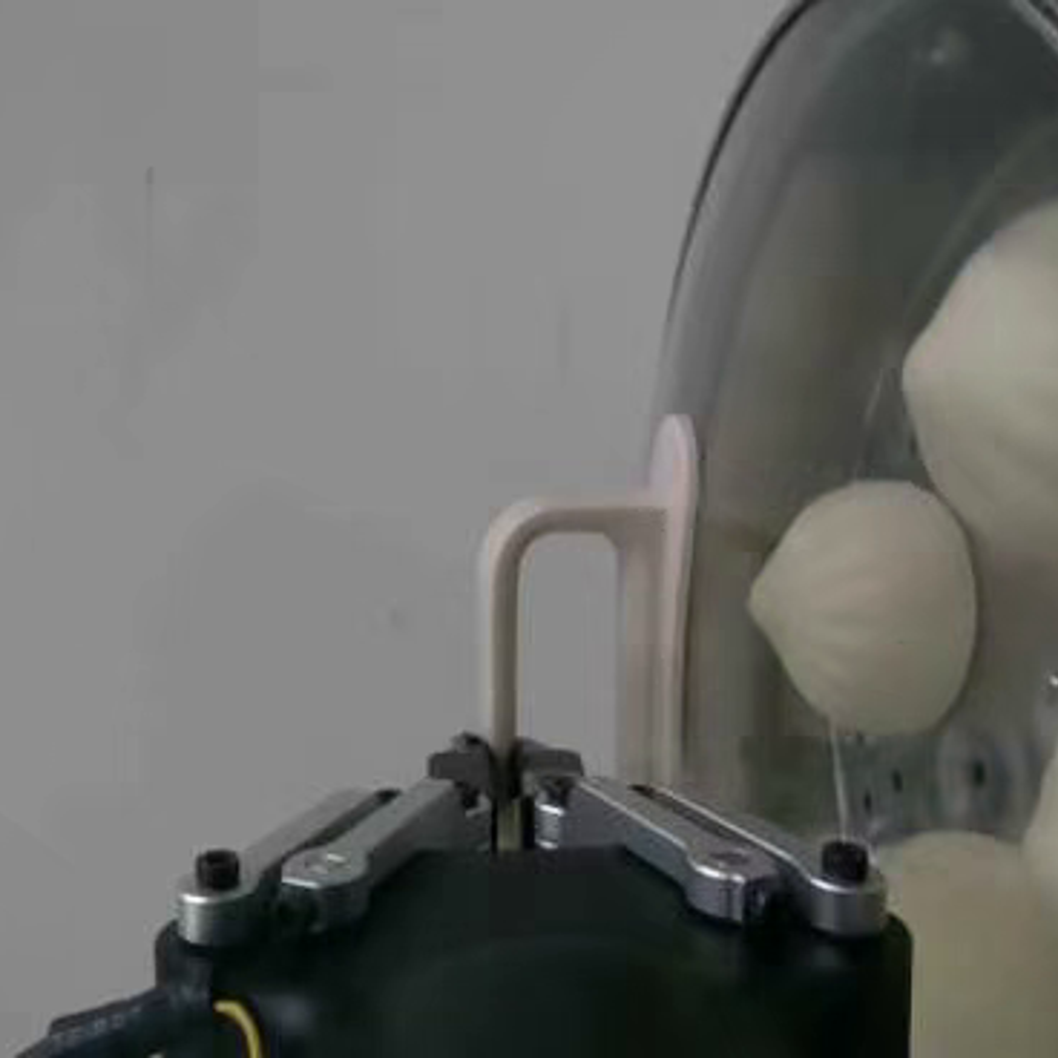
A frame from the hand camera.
Q1. To grasp the smooth cream baozi at (x=861, y=593), what opening width is needed? No need to be exact.
A1. 61 millimeters.

Q2. What's the camera's distance to the smooth cream baozi at (x=861, y=593)? No need to be exact.
A2. 270 millimeters.

